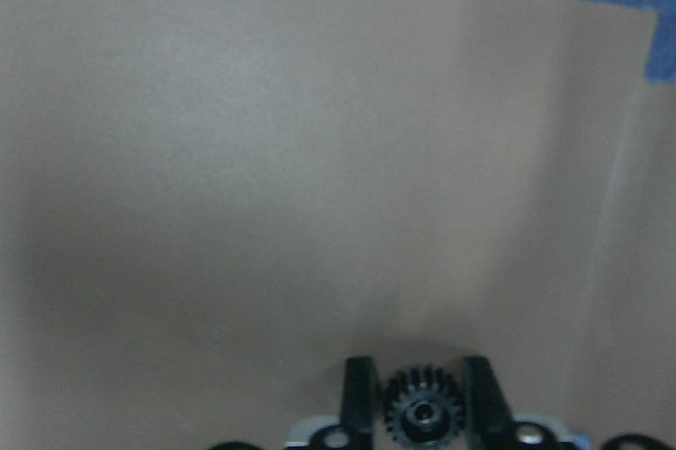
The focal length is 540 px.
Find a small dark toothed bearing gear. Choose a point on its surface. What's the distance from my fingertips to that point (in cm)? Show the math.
Where the fingertips would meet: at (419, 390), depth ≈ 16.0 cm
Small dark toothed bearing gear: at (422, 395), depth ≈ 14.4 cm
Forward = object depth - fingertip depth = 14.4 - 16.0 = -1.6 cm
Right of the fingertips ≈ 0.0 cm
Down from the fingertips ≈ -0.4 cm
Distance = √(forward² + right² + down²) = √((-1.6)² + 0.0² + (-0.4)²) = 1.6 cm
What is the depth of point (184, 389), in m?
0.155
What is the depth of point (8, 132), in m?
0.139
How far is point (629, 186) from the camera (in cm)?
14.5
